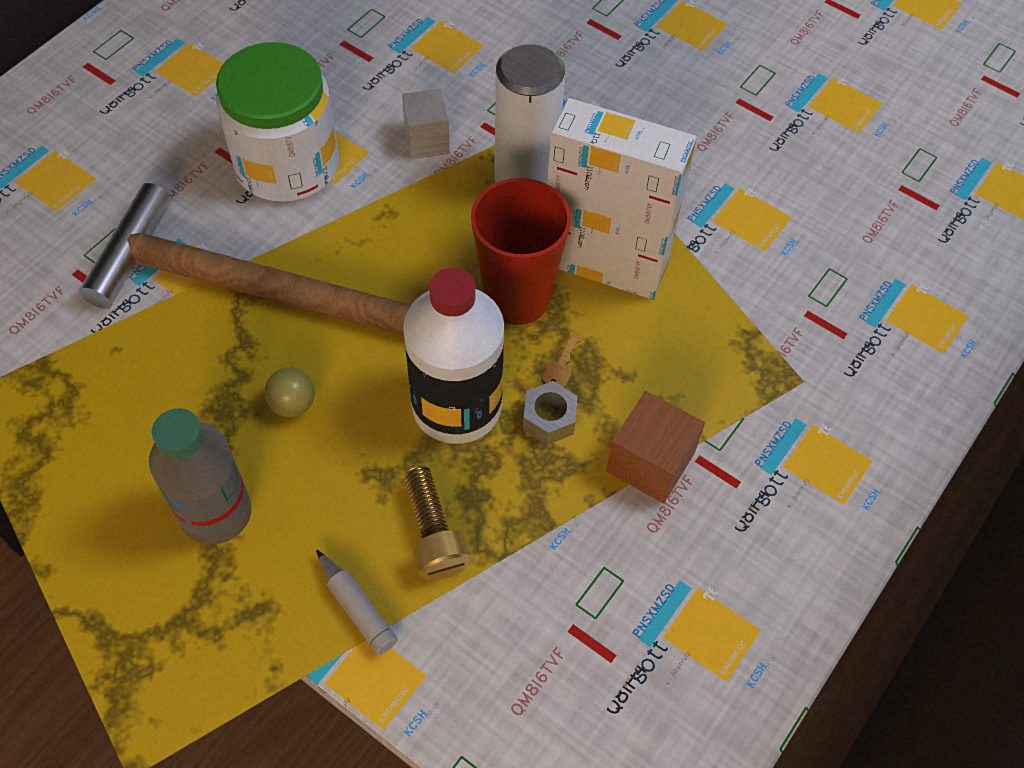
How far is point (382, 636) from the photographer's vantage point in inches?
31.02

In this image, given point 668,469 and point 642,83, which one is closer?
point 668,469

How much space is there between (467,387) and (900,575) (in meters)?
1.00

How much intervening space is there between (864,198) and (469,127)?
348mm

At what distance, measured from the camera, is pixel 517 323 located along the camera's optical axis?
93.3 cm

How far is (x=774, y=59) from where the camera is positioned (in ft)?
3.58

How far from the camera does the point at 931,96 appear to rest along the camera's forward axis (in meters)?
1.07

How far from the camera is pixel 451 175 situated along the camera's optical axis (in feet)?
3.32

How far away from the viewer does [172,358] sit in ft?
3.00

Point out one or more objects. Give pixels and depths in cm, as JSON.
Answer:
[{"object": "bottle", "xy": [198, 477], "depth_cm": 75.8}, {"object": "block", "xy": [426, 123], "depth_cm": 98.6}]

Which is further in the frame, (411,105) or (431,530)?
(411,105)

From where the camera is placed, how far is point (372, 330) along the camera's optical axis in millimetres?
930

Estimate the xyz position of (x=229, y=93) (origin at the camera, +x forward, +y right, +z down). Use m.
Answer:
(0.916, -0.220, -0.226)

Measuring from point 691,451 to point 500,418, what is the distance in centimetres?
14.6

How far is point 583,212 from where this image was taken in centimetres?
89.1

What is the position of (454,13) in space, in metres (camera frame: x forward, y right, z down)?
(1.111, -0.054, -0.350)

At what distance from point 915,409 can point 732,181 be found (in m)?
0.25

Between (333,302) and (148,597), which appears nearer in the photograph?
(148,597)
